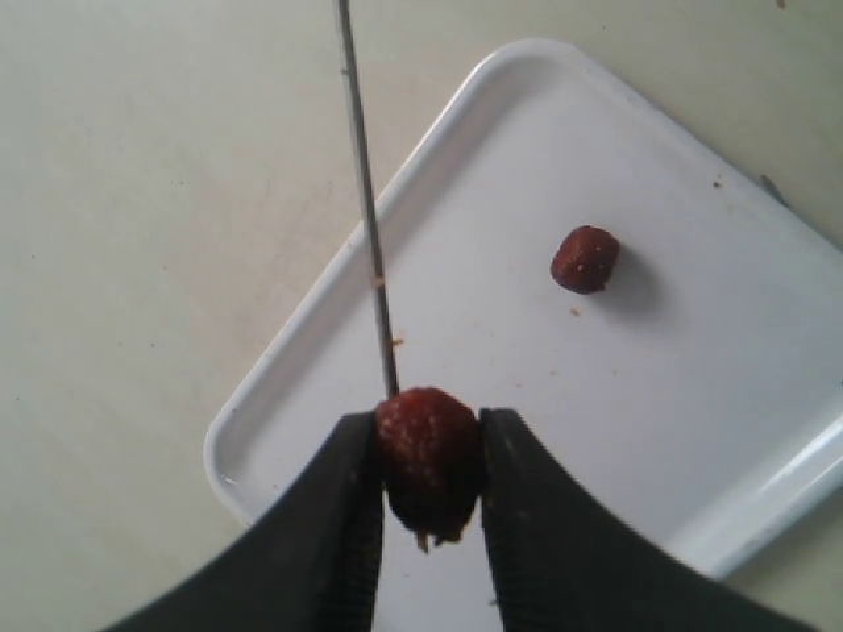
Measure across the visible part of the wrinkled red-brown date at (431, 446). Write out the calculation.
Physical size ≈ 2.6 cm
Edge pixels: (423, 388), (444, 540)
Size in the image = √((444 - 423)² + (540 - 388)²) = 153 px
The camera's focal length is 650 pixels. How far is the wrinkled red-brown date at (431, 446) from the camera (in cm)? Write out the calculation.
Distance from the camera = focal length × physical size / size in the image = 650 × 2.6 / 153 = 11.0 cm
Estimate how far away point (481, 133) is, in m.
0.26
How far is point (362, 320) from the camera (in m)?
0.29
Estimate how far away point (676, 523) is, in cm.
25.3
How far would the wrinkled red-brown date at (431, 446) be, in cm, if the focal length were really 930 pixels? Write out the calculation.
Distance from the camera = focal length × physical size / size in the image = 930 × 2.6 / 153 = 15.8 cm
